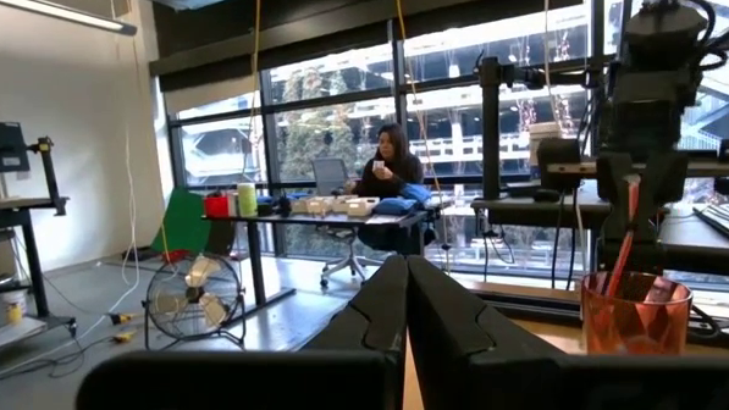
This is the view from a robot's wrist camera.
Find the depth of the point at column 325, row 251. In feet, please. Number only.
13

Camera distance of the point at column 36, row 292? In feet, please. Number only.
10

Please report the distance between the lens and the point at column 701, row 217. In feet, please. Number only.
3

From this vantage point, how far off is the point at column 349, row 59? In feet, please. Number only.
12

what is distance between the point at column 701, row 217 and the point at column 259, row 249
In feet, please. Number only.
9

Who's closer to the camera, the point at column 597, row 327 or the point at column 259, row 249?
point at column 597, row 327

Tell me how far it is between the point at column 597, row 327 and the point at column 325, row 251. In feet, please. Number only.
12

